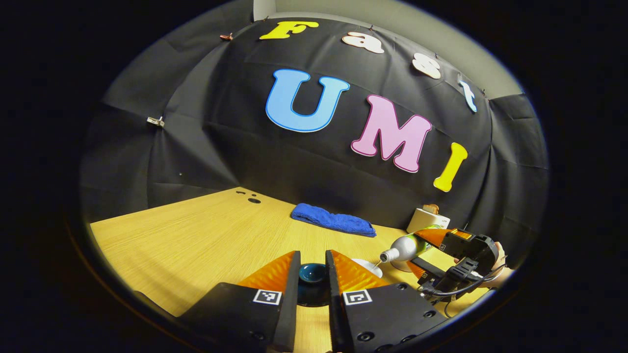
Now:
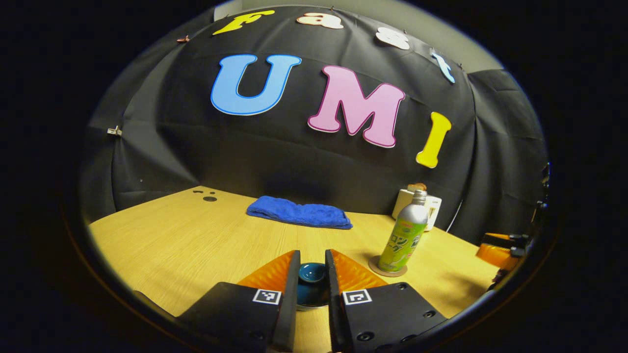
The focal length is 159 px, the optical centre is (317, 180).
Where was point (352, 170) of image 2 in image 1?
[380, 189]
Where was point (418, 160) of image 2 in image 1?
[435, 184]
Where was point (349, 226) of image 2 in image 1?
[374, 235]
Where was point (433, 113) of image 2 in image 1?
[454, 144]
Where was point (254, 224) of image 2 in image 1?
[300, 227]
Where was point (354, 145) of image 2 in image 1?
[386, 168]
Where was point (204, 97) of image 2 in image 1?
[257, 106]
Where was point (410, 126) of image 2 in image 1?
[433, 154]
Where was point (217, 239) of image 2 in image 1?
[276, 236]
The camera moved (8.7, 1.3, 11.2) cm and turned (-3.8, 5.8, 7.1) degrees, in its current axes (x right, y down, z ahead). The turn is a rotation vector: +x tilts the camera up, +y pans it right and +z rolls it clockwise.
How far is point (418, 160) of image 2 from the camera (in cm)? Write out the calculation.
Match in image 1: (435, 184)
Lens distortion: too large to triangulate
Estimated depth: about 65.2 cm
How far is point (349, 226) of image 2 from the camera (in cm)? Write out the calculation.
Match in image 1: (374, 235)
Lens distortion: too large to triangulate
Estimated depth: about 49.2 cm
